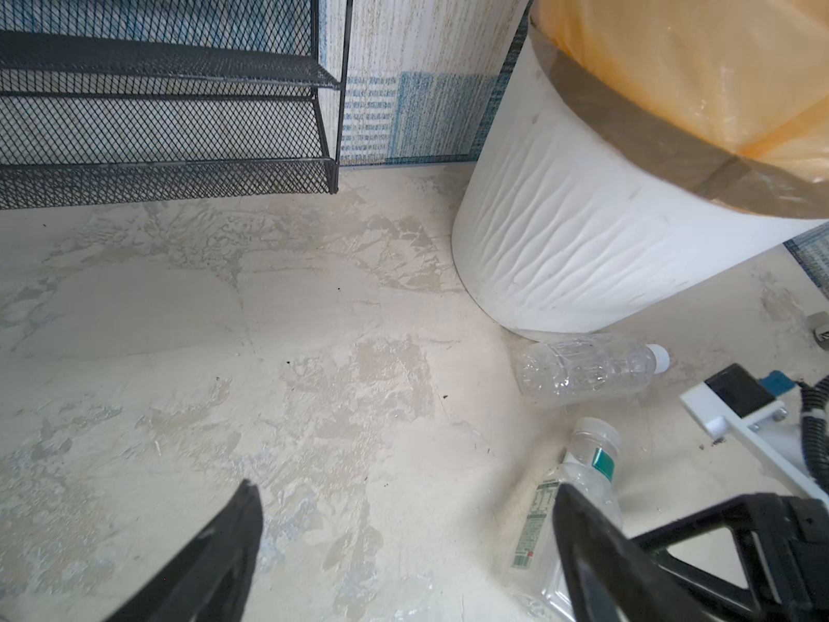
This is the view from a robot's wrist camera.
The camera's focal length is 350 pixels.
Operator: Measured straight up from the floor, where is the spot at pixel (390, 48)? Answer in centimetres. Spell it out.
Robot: Twelve centimetres.
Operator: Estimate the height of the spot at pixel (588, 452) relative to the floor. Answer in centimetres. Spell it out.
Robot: Four centimetres.
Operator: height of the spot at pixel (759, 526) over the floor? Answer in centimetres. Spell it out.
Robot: Seventeen centimetres.
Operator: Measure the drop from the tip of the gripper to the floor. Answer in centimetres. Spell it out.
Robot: Twenty-three centimetres.
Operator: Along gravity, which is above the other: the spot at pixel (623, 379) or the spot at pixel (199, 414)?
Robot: The spot at pixel (623, 379).
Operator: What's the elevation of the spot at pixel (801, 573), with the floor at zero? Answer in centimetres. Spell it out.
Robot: Seventeen centimetres.
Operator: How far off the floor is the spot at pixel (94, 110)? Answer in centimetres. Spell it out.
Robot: Six centimetres.
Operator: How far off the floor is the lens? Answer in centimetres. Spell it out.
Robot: Thirty-four centimetres.
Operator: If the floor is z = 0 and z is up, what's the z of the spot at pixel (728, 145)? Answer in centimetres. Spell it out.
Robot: Twenty-six centimetres.
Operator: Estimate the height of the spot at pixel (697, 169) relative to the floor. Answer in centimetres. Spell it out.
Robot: Twenty-four centimetres.
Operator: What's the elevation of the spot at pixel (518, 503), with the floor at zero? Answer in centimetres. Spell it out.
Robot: Zero centimetres.
